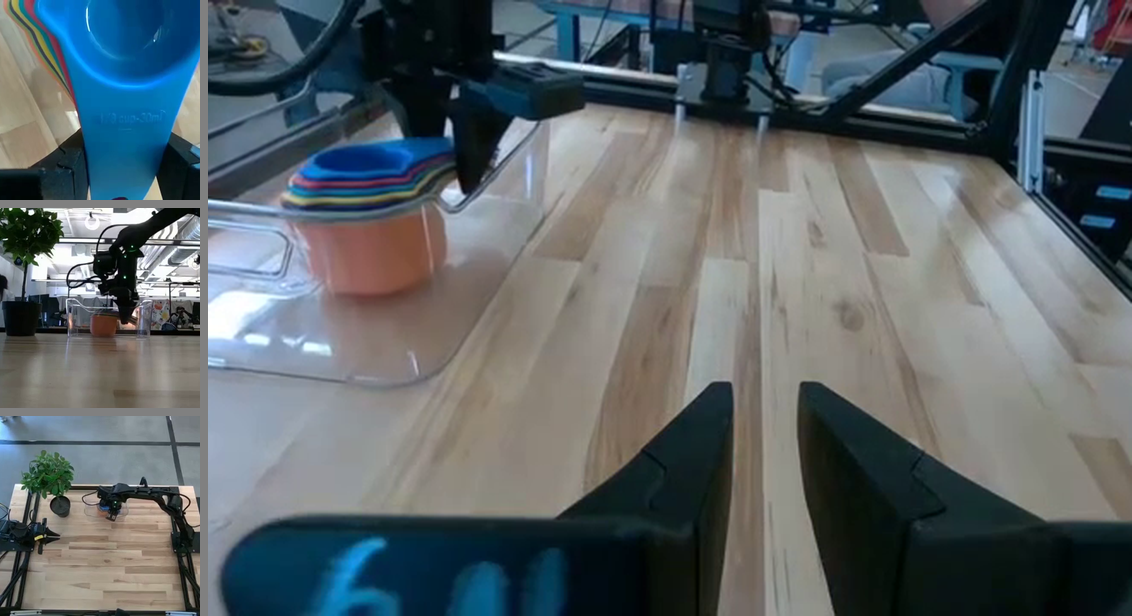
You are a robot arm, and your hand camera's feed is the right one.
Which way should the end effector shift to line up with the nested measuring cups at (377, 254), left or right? left
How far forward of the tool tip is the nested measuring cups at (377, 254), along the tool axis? 22.0 centimetres
